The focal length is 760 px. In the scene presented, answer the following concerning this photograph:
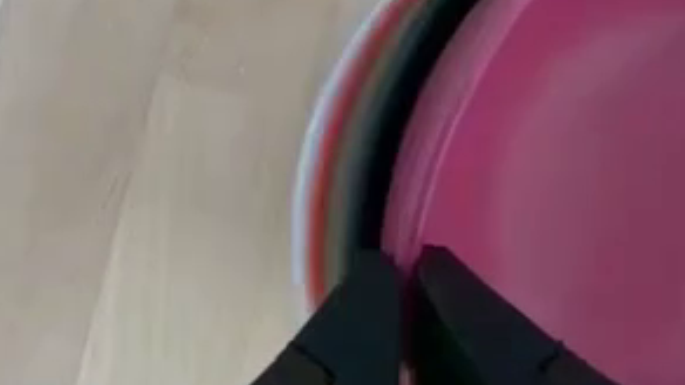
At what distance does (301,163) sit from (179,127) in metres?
0.038

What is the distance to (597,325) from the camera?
0.500 ft

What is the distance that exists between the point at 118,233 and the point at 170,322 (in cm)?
3.1

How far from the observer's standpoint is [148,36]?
0.221 meters

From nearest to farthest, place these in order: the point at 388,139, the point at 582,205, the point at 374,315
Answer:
the point at 374,315, the point at 388,139, the point at 582,205

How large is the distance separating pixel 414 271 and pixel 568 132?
61 mm

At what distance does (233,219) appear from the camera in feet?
0.763

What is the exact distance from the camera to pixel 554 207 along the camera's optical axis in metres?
0.146

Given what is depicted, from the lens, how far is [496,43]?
4.03 inches

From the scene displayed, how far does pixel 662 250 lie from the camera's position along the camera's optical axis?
0.154 m

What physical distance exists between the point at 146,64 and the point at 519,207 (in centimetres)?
12.6

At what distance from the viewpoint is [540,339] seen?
7.6 cm

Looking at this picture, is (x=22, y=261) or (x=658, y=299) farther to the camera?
(x=22, y=261)

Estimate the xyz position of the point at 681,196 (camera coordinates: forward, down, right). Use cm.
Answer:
(15.2, 0.1, 6.7)

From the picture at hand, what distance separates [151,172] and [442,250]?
5.61 inches

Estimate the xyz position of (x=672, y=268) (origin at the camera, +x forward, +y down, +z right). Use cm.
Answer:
(15.5, 1.5, 6.6)

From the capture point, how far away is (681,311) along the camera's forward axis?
15.6 centimetres

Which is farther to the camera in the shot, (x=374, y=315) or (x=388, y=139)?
(x=388, y=139)

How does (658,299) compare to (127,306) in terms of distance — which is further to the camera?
(127,306)

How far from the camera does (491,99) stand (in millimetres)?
134

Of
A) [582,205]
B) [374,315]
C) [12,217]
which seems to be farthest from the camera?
[12,217]

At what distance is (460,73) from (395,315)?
0.130 ft

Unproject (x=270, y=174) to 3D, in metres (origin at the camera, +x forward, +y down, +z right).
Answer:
(0.234, -0.006, -0.022)
